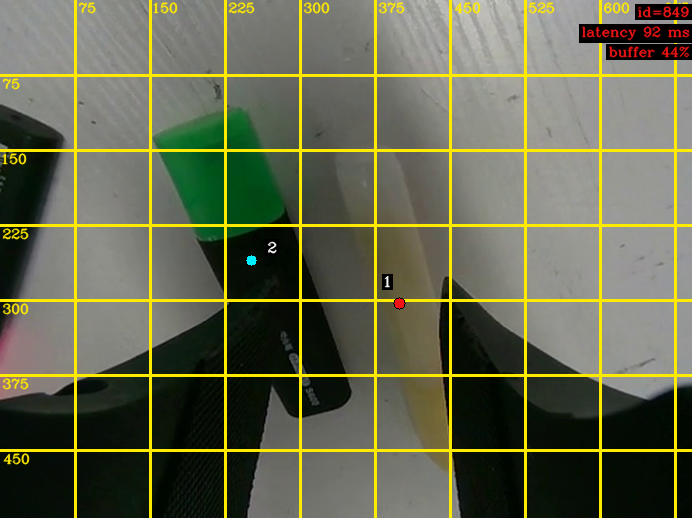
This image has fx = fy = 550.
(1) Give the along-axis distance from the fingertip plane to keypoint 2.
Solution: 0.5 in.
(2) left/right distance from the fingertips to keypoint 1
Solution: Right 0.5 in.
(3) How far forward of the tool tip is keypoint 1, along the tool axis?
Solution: 0.4 in.
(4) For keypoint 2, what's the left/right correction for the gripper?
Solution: Left 1.3 in.
